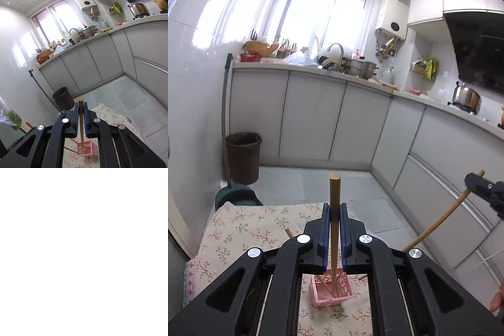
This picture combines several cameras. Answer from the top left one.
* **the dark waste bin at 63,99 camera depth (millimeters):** 1064
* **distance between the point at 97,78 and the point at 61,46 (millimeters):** 749
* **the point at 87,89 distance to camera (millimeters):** 1332
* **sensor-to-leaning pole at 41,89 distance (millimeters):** 780
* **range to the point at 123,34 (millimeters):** 670
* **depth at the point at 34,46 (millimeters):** 1169
